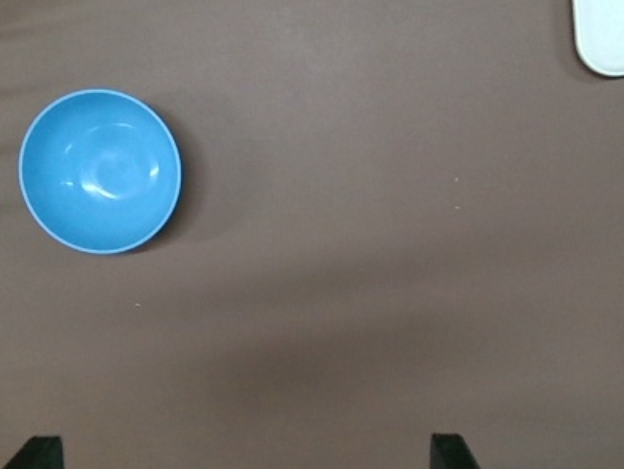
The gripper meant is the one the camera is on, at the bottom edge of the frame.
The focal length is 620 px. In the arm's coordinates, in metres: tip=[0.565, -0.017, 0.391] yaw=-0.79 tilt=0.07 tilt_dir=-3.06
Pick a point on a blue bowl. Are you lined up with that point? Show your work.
Blue bowl: pixel (100, 159)
Spot straight below the gripper: (296, 220)
Offset right in the picture ~ -0.173 m
Offset up in the picture ~ 0.059 m
Picture right, in the arm's axes = (cos(yaw), sin(yaw)) = (cos(-0.79), sin(-0.79)) = (0.704, -0.710)
Picture up, in the arm's axes = (-sin(yaw), cos(yaw)) = (0.710, 0.704)
Move = offset right * picture right + offset up * picture up = -0.173 * (0.704, -0.710) + 0.059 * (0.710, 0.704) = (-0.080, 0.164) m
Goal = tip + move = (0.565, -0.017) + (-0.080, 0.164) = (0.485, 0.147) m
Length of the move = sqrt((-0.080)**2 + 0.164**2) = 0.182 m
Lined up (within 0.02 m)? 0.182 >= 0.02, so no
